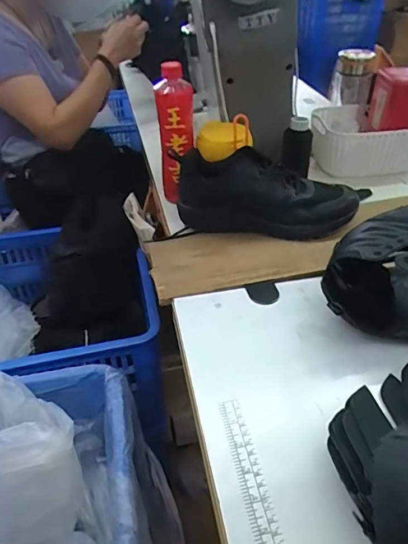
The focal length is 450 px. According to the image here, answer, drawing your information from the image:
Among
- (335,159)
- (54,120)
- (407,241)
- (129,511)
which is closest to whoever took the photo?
(407,241)

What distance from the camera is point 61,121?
3.530 feet

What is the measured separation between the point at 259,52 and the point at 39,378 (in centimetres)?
65.3

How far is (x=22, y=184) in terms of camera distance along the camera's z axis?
1122mm

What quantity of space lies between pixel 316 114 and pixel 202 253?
1.416ft

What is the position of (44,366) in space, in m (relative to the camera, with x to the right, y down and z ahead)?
(-0.268, 0.159, 0.751)

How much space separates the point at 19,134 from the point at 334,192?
79.9 centimetres

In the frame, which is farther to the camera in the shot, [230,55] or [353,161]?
[353,161]

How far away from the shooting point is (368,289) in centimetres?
47.8

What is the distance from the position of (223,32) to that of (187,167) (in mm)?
212

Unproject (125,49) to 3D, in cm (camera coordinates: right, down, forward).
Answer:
(-17.6, -49.8, 99.7)

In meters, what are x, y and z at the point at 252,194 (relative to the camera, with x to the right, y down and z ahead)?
(0.073, -0.116, 0.673)

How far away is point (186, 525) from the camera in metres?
1.146

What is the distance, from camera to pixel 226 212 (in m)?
0.696

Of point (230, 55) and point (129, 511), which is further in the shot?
point (230, 55)

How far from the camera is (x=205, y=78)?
0.972 m

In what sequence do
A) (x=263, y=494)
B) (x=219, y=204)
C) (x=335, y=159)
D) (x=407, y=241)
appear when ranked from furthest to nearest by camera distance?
(x=335, y=159)
(x=219, y=204)
(x=407, y=241)
(x=263, y=494)

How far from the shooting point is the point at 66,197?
118.7 centimetres

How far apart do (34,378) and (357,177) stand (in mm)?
693

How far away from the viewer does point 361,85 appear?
84.1 cm

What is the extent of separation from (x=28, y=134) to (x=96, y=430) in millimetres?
736

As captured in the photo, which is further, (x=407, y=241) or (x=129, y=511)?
(x=129, y=511)

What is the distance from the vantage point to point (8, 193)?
1168 mm
